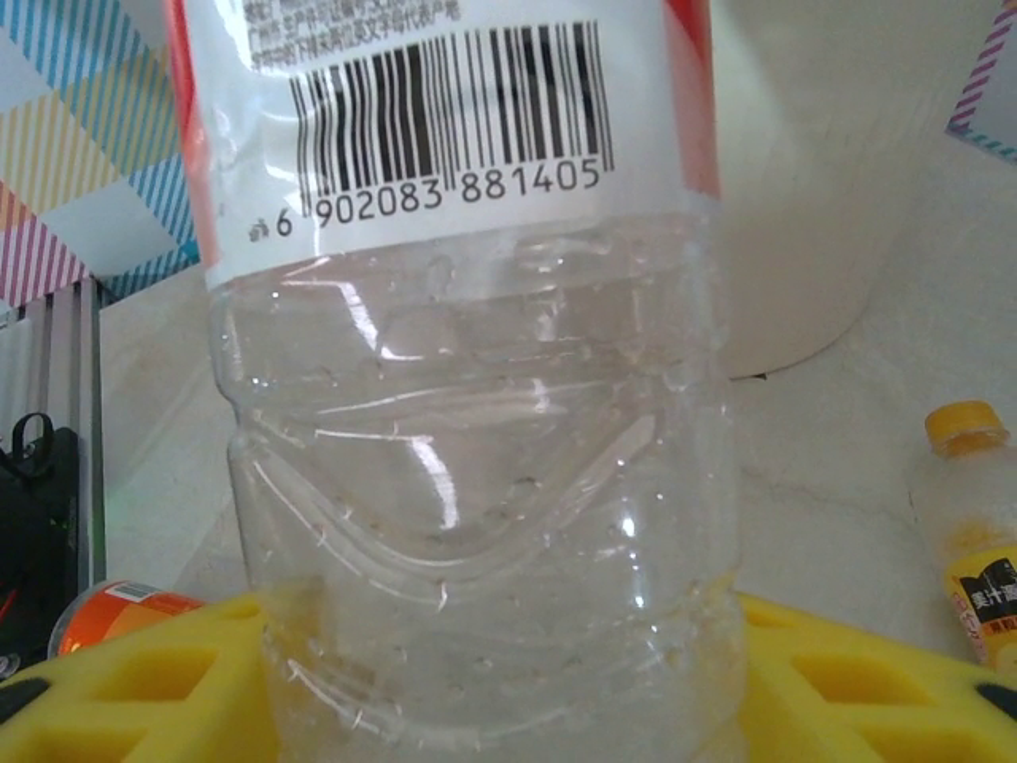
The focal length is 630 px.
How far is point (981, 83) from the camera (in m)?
0.477
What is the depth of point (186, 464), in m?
0.457
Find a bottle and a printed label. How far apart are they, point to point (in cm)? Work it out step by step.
Bottle: at (965, 480), depth ≈ 29.9 cm
Printed label: at (378, 123), depth ≈ 7.1 cm
Gap in the image plane ≈ 25.1 cm
Depth gap = 29.9 − 7.1 = 22.8 cm
Total distance = √(gap in the image plane² + depth gap²) = √(25.1² + 22.8²) = 33.9 cm
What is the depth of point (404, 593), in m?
0.074
